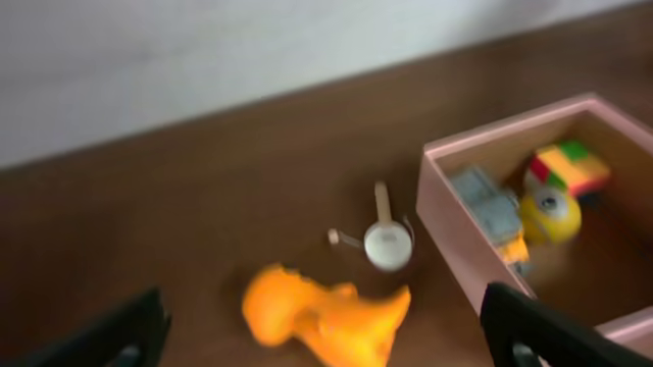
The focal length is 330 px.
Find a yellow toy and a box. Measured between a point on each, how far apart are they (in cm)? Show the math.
Yellow toy: pixel (345, 325), depth ≈ 25.9 cm
Box: pixel (590, 276), depth ≈ 31.1 cm
Difference in the image plane ≈ 23.7 cm
Depth difference = 31.1 - 25.9 = 5.2 cm
Total distance = √(difference in the image plane² + depth difference²) = √(23.7² + 5.2²) = 24.3 cm
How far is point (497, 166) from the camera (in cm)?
36.3
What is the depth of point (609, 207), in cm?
34.9
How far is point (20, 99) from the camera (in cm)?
49.6
